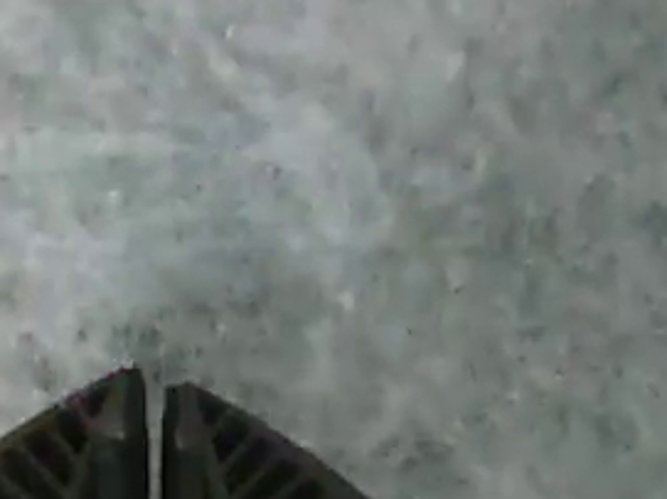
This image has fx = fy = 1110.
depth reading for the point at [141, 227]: 12.7 centimeters
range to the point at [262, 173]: 12.9 centimeters
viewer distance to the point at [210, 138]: 12.8 centimeters
